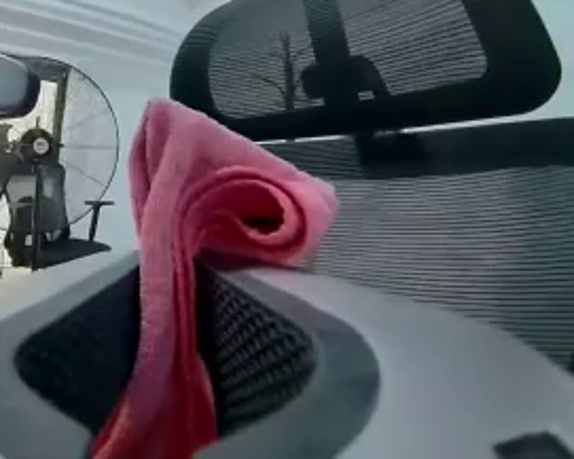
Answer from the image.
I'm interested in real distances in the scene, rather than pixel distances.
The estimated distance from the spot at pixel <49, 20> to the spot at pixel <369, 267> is 2.537 m.
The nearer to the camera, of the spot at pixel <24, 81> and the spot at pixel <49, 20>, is the spot at pixel <24, 81>.
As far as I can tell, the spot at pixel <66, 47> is 1.771 m from the camera.
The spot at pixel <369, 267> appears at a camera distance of 0.356 m.
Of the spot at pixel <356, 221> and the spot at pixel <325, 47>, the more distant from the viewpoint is the spot at pixel <356, 221>.
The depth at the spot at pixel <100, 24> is 1.713 m.
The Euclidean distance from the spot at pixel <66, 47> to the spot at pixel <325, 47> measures 2.558 m.
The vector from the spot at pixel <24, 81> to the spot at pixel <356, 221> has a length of 0.331 m.
